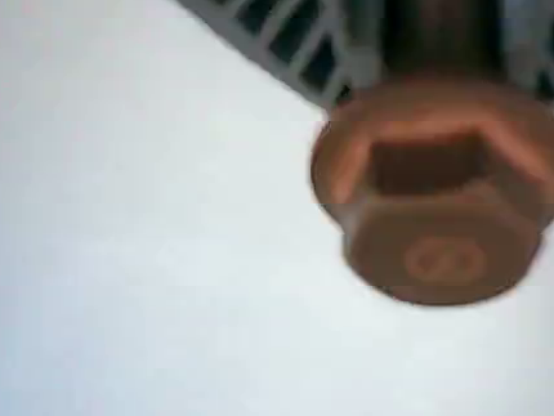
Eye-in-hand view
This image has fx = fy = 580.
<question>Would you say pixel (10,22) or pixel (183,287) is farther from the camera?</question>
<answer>Probably pixel (183,287).</answer>
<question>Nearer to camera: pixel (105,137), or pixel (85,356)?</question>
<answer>That would be pixel (105,137).</answer>
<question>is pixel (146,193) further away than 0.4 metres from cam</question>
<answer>Nope.</answer>
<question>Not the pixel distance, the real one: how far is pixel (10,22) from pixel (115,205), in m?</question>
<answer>Best guess: 0.052 metres.</answer>
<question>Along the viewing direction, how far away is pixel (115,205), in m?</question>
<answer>It's 0.164 metres away.</answer>
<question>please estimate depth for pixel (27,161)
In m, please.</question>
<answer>It's roughly 0.159 metres from the lens.</answer>
